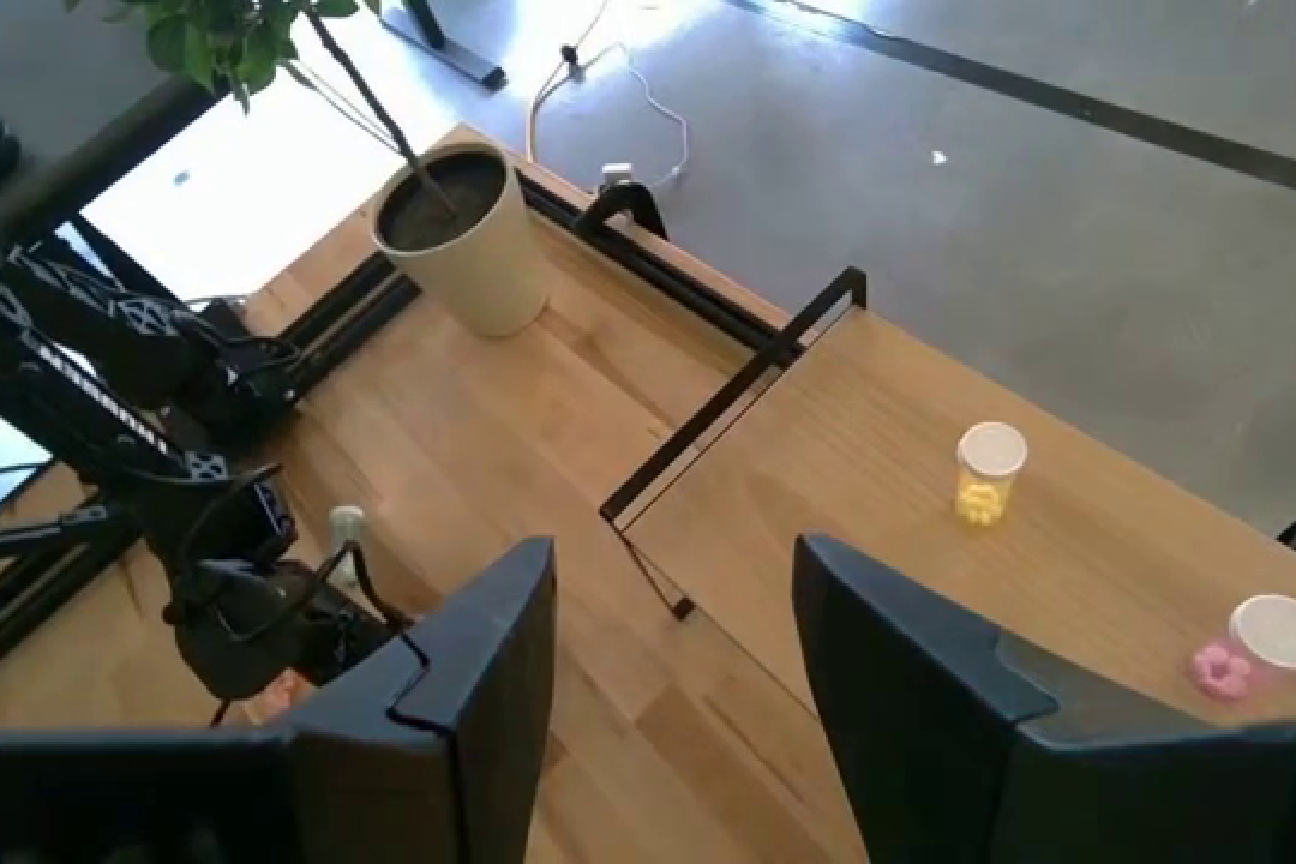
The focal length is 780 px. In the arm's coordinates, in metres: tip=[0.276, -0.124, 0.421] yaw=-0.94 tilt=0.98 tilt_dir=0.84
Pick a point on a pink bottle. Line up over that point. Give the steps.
Pink bottle: pixel (1268, 644)
Spot straight below the gripper: (837, 827)
Offset right in the picture ≈ 0.161 m
Offset up in the picture ≈ 0.046 m
Picture right, in the arm's axes = (cos(yaw), sin(yaw)) = (cos(-0.94), sin(-0.94)) = (0.590, -0.808)
Picture up, in the arm's axes = (-sin(yaw), cos(yaw)) = (0.808, 0.590)
Move = offset right · picture right + offset up · picture up = 0.161 · (0.590, -0.808) + 0.046 · (0.808, 0.590) = (0.132, -0.103) m
New position = tip + move = (0.276, -0.124) + (0.132, -0.103) = (0.408, -0.227) m
Length of the move = √(0.132² + (-0.103)²) = 0.167 m
Lined up before the move (within 0.02 m)? 0.167 ≥ 0.02, so no
